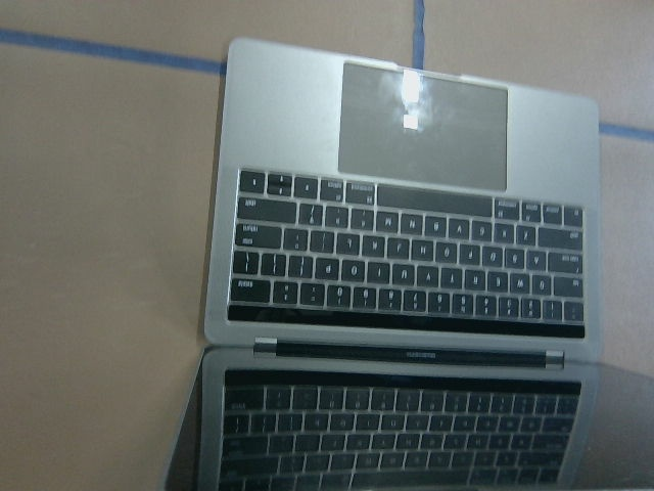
camera to the point at (83, 335) distance pls
Report lengths in centimetres. Tell me briefly. -> Looking through the camera, the point at (83, 335) is about 30.8 centimetres away.
Judging from the image, how far is the point at (95, 125) from the point at (134, 207) (centimetres)? Tell me briefly. -> The distance separating the point at (95, 125) and the point at (134, 207) is roughly 6.2 centimetres.
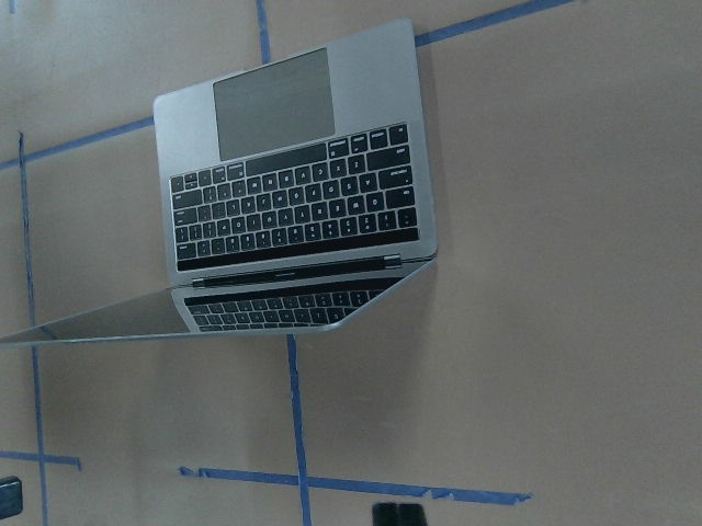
camera to the point at (404, 386) distance pls
Report lengths in centimetres. Tell me briefly. -> Looking through the camera, the point at (404, 386) is about 45.3 centimetres away.
Judging from the image, how far is the point at (49, 253) from the point at (564, 275) (centimetres)? Tell me briefly. -> The distance separating the point at (49, 253) and the point at (564, 275) is roughly 61.4 centimetres.
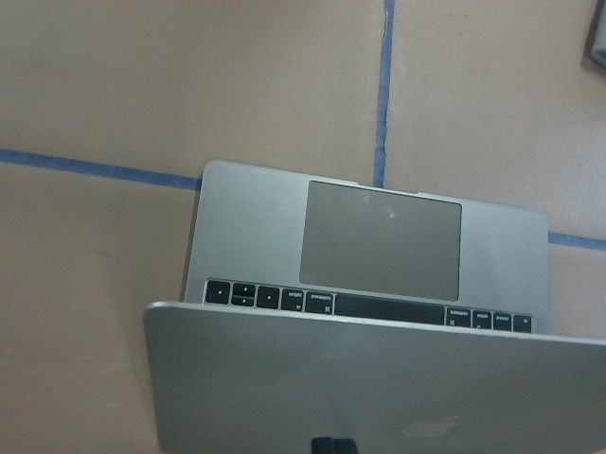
camera to the point at (33, 249) distance pls
Report lengths in centimetres. Tell me briefly. -> Looking through the camera, the point at (33, 249) is about 32.1 centimetres away.
Judging from the image, how far is the point at (33, 249) from the point at (603, 103) (centimetres)? Tell me briefly. -> The distance separating the point at (33, 249) and the point at (603, 103) is roughly 53.5 centimetres.
